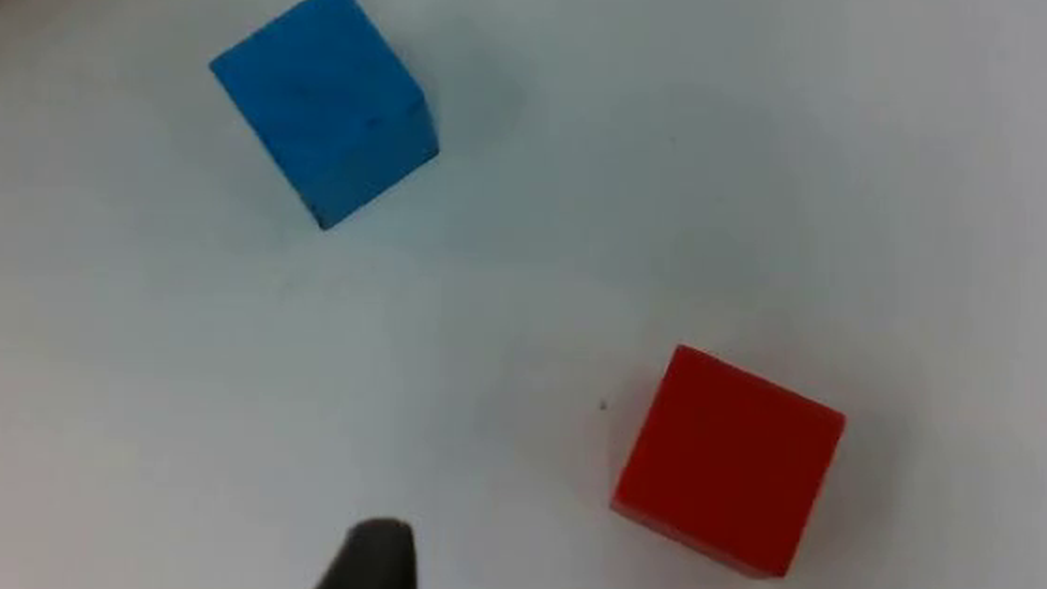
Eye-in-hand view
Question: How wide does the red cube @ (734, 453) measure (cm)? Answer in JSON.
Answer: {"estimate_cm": 4.8}

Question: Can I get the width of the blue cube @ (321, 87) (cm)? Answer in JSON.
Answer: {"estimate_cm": 4.8}

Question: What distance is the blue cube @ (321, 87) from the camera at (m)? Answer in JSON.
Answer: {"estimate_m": 0.351}

